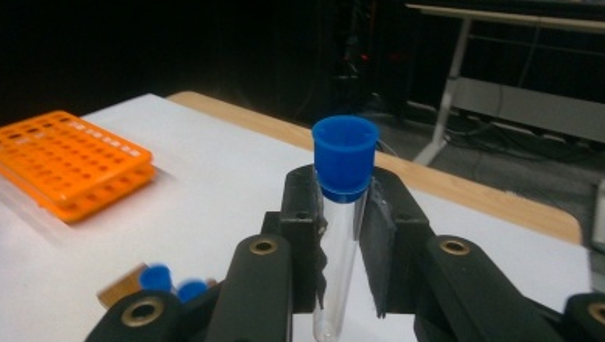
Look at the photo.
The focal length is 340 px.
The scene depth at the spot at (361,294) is 322 mm.
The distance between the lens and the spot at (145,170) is 456 mm.
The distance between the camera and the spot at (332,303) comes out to 103 mm.
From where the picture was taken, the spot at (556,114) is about 1440 mm away.
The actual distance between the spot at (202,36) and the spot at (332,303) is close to 1765 mm.
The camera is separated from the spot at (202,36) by 1650 mm.
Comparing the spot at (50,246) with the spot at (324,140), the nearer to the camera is the spot at (324,140).
